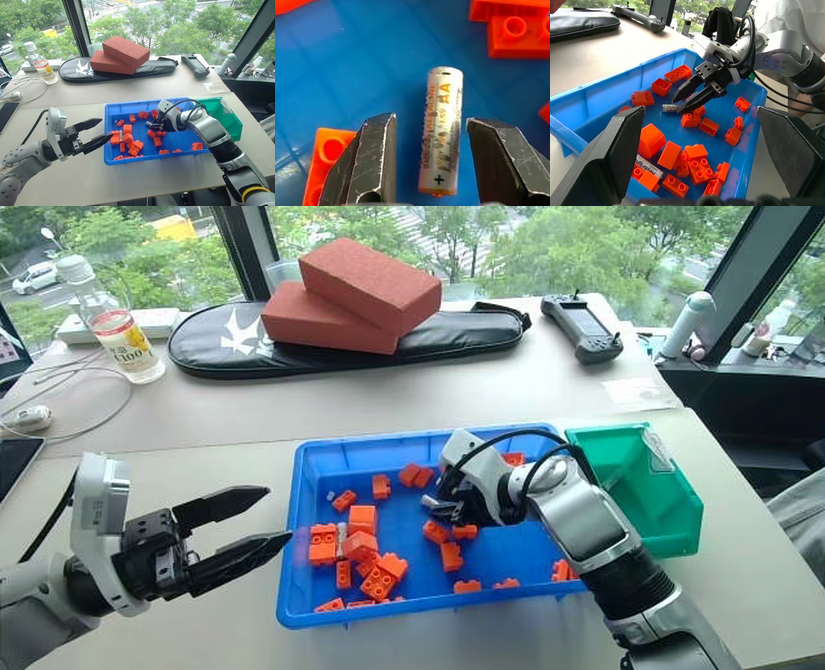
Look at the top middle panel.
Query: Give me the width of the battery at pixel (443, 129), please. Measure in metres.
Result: 0.013 m
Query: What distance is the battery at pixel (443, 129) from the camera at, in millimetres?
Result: 114 mm
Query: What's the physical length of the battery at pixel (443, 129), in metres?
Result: 0.049 m
